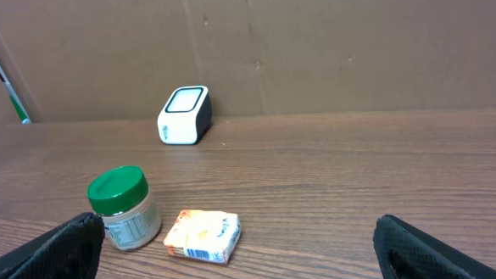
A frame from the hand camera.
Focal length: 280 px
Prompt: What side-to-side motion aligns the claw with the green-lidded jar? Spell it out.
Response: left fourteen centimetres

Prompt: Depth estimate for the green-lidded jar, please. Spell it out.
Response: thirty centimetres

